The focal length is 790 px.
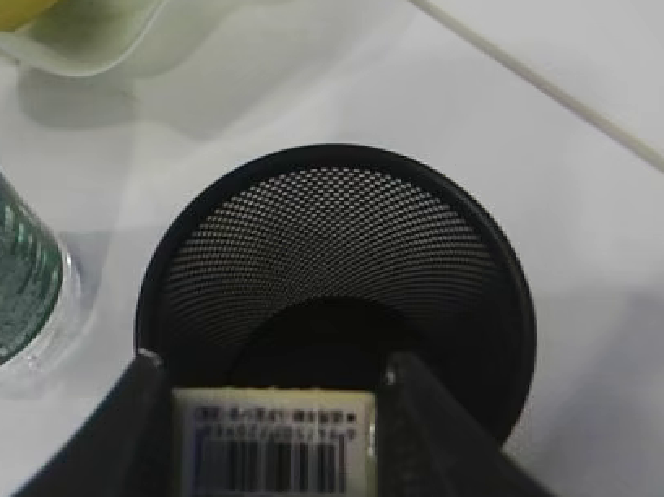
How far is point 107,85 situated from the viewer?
32.5cm

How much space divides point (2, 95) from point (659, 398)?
272 mm

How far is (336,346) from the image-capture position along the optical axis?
0.27m

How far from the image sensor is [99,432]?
0.304 ft

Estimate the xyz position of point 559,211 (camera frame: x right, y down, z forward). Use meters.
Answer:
(0.080, -0.013, 0.290)

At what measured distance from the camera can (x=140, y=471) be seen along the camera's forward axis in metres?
0.09

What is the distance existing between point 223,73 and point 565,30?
5.47 inches

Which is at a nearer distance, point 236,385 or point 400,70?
point 236,385

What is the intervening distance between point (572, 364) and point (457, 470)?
19.2 centimetres

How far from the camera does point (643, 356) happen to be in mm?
267

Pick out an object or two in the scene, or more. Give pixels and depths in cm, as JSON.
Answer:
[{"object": "pen holder", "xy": [336, 276], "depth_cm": 25.3}, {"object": "eraser", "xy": [276, 473], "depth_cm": 10.8}]

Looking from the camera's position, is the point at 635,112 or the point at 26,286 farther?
the point at 635,112

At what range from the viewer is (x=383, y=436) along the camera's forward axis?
0.11 metres

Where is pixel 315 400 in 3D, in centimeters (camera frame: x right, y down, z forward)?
(-0.2, 2.1, 11.1)

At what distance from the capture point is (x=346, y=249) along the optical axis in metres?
0.23

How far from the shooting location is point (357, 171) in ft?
0.62

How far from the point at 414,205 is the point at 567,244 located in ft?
0.36

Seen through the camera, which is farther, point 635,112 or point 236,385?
point 635,112
